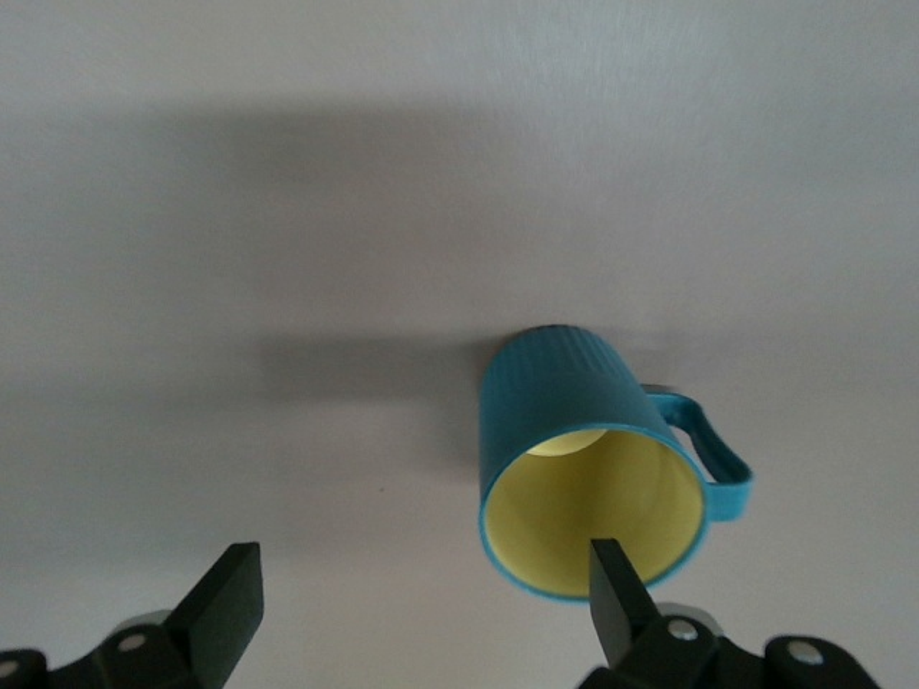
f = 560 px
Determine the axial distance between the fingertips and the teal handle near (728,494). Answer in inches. To be level with the teal handle near (728,494), the gripper must still advance 1.9 inches.
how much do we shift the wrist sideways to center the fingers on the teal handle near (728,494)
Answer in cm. Taken left-right from the claw, the teal handle near (728,494) is located 11.4 centimeters right.
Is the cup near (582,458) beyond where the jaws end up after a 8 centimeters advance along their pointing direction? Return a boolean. True
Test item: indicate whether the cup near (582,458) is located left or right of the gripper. In the photo, the cup near (582,458) is found to the right of the gripper.
